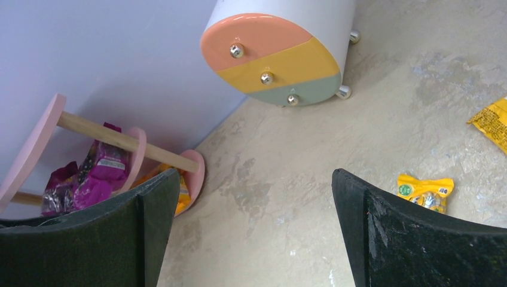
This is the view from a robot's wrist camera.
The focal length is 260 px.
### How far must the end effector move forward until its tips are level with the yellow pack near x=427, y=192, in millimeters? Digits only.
78

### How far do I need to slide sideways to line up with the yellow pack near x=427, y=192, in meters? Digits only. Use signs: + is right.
+0.22

